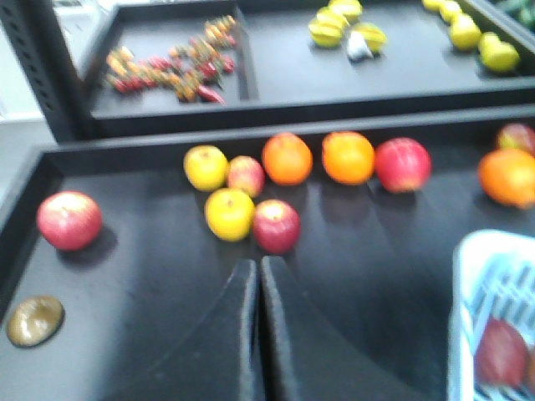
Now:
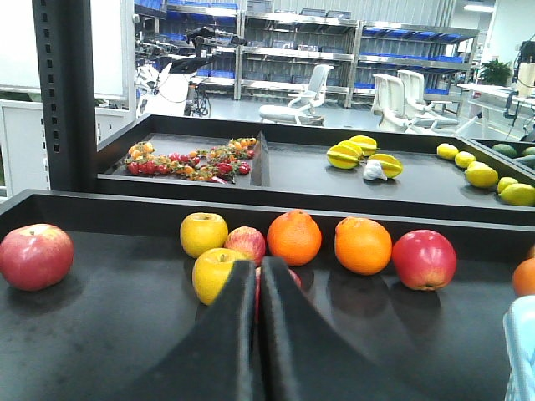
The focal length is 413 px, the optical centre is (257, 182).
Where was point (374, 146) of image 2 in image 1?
[356, 9]
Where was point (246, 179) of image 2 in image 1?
[232, 78]
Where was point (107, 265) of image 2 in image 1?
[129, 210]
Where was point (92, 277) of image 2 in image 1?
[121, 225]
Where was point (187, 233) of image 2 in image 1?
[192, 173]
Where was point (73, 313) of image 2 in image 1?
[118, 265]
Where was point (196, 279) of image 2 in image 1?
[210, 222]
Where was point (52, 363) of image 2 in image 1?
[116, 313]
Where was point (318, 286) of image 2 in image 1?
[312, 203]
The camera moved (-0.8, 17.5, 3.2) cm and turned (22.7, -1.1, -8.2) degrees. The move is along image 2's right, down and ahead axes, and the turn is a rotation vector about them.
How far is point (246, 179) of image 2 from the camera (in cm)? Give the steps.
Same point in image 1: (232, 78)
Lens distortion: small
Corrected for the turn = (232, 78) rotated by (-22.7, 1.1, 8.2) degrees = (244, 242)
Disparity in y = 242 - 179 = 63 px
Pixels from centre = 242 - 182 = 60 px
Depth = (focal length · move down - pixels from centre · move ahead) / disparity = (413 · 17.5 - 60 · 3.2) / 63 = (7227.5 - 192) / 63 = 7035.5 / 63 = 111.7 cm
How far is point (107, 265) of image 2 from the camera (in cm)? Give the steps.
Same point in image 1: (129, 210)
Lens distortion: small
Corrected for the turn = (129, 210) rotated by (-22.7, 1.1, 8.2) degrees = (109, 366)
Disparity in y = 366 - 265 = 101 px
Pixels from centre = 366 - 182 = 184 px
Depth = (focal length · move down - pixels from centre · move ahead) / disparity = (413 · 17.5 - 184 · 3.2) / 101 = (7227.5 - 588.8) / 101 = 6638.7 / 101 = 65.7 cm
